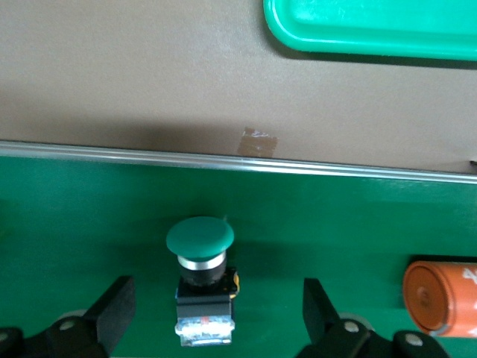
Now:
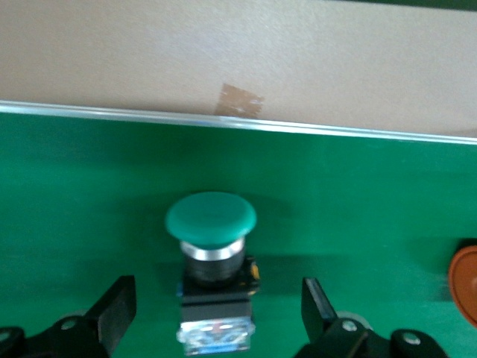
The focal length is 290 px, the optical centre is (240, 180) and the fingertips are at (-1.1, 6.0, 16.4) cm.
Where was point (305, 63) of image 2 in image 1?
[312, 110]
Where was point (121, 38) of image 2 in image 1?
[165, 93]
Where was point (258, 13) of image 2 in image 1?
[274, 72]
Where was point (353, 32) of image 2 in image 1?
[353, 85]
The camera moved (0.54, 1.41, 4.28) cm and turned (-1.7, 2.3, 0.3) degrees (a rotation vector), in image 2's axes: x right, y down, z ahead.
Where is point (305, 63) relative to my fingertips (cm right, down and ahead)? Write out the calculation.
In image 1: (312, 110)
Lens distortion: small
With the camera's turn undone = (312, 110) rotated by (1.7, -2.3, -0.3) degrees = (300, 101)
Shift in y = 101 - 63 = 38 px
Pixels from centre = 101 - 180 = -79 px
Depth = (focal length * move down - pixels from centre * move ahead) / shift = (290 * 1.41 - (-79) * 4.28) / 38 = (408.9 - (-338.12)) / 38 = 747.02 / 38 = 19.7 cm
Right of the camera = (x - centre x) * depth / focal length = (305 - 240) * 19.7 / 290 = 4.4 cm
Down from the camera = (y - centre y) * depth / focal length = (63 - 180) * 19.7 / 290 = -7.9 cm
Offset = (right, down, depth) - fingertips = (4.4, -7.9, 19.7) - (-1.1, 6.0, 16.4) = (5.5, -13.9, 3.3) cm
Is that point where the fingertips would close? no
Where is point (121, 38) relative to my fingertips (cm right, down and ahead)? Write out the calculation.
In image 1: (165, 93)
Lens distortion: small
With the camera's turn undone = (165, 93) rotated by (1.7, -2.3, -0.3) degrees = (151, 83)
Shift in y = 83 - 38 = 45 px
Pixels from centre = 83 - 180 = -97 px
Depth = (focal length * move down - pixels from centre * move ahead) / shift = (290 * 1.41 - (-97) * 4.28) / 45 = (408.9 - (-415.16)) / 45 = 824.06 / 45 = 18.3 cm
Right of the camera: about -7.6 cm
Down from the camera: about -9.1 cm
Offset = (right, down, depth) - fingertips = (-7.6, -9.1, 18.3) - (-1.1, 6.0, 16.4) = (-6.5, -15.1, 1.9) cm
Is that point where the fingertips would close? no
